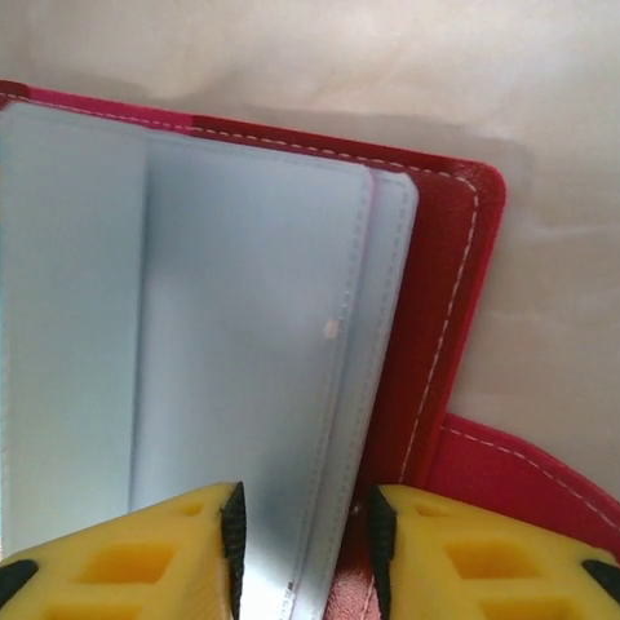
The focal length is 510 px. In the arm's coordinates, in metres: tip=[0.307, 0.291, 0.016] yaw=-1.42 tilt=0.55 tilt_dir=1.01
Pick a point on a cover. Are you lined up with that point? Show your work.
Cover: pixel (450, 258)
Where the gripper would land: (311, 507)
Error right in the image ≈ 0.022 m
Error up in the image ≈ 0.045 m
Image right, in the arm's axes = (cos(yaw), sin(yaw)) = (cos(-1.42), sin(-1.42)) = (0.150, -0.989)
Image up, in the arm's axes = (-sin(yaw), cos(yaw)) = (0.989, 0.150)
Move = error right × image right + error up × image up = 0.022 × (0.150, -0.989) + 0.045 × (0.989, 0.150) = (0.048, -0.015) m
New position = tip + move = (0.307, 0.291) + (0.048, -0.015) = (0.355, 0.276) m
Length of the move = √(0.048² + (-0.015)²) = 0.050 m
Lined up (within 0.02 m)? 0.050 ≥ 0.02, so no
